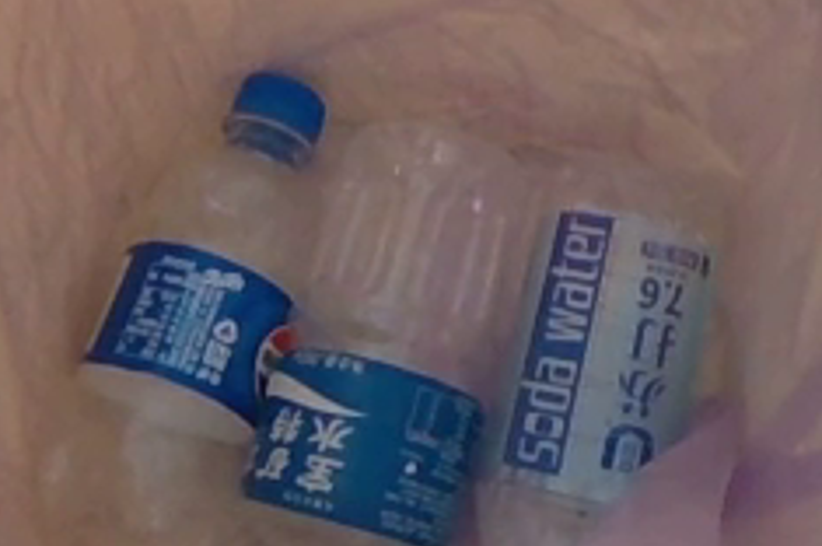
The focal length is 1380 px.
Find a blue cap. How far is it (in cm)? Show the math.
Position in the image: (274, 99)
Edges: (238, 88), (322, 122)
Apparent size = √((322 − 238)² + (122 − 88)²) = 91 px
Actual size ≈ 3.0 cm
Depth = focal length × actual size / apparent size = 1380 × 3.0 / 91 = 45.5 cm
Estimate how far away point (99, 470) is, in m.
0.406
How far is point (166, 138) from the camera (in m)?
0.445
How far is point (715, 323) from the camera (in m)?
0.396
